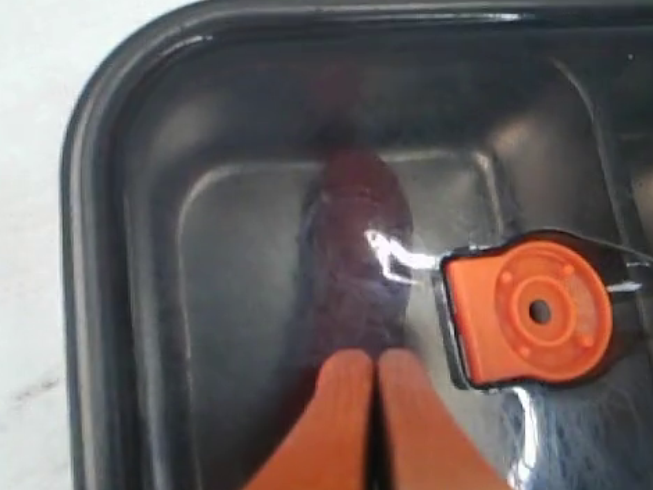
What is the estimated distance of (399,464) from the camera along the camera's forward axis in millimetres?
83

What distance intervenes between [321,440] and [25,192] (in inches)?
4.84

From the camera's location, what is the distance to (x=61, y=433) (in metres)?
0.17

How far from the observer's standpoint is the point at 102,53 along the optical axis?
18.9cm

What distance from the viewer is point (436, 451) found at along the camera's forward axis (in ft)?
0.28

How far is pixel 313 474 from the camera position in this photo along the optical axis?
8.0 cm

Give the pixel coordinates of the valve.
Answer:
(535, 314)

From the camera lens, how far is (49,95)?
184 millimetres

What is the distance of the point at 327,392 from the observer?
0.10 m

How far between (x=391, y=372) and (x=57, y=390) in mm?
99

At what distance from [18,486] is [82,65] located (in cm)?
10.6

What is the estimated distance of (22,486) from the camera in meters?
0.16

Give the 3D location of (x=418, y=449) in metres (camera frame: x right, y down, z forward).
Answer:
(0.011, 0.025, 0.085)

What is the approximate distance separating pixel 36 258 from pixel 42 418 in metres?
0.04

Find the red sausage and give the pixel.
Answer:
[361, 208]

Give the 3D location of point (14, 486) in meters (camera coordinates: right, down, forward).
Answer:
(-0.071, 0.055, 0.164)
